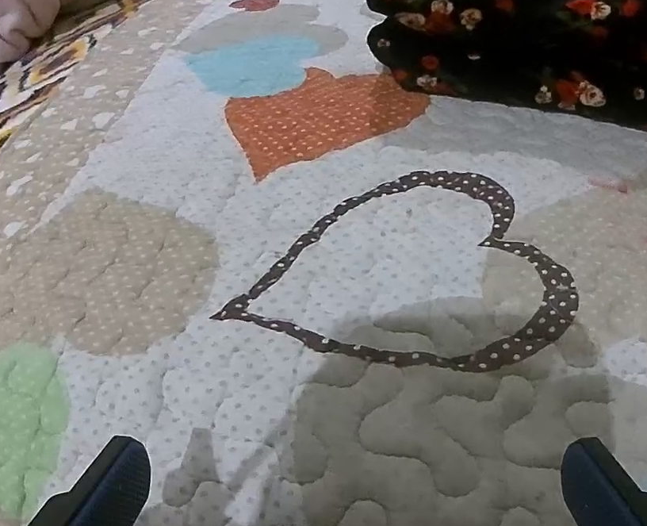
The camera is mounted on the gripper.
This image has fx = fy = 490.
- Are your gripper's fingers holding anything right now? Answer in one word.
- No
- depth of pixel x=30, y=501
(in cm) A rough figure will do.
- About 13 cm
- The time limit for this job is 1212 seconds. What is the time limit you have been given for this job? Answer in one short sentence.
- The time limit is 1212 seconds.
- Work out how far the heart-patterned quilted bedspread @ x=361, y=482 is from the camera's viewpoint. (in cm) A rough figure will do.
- About 13 cm
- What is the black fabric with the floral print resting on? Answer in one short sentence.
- It is resting on the quilted bedspread.
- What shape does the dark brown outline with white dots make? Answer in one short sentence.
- It makes a heart shape.
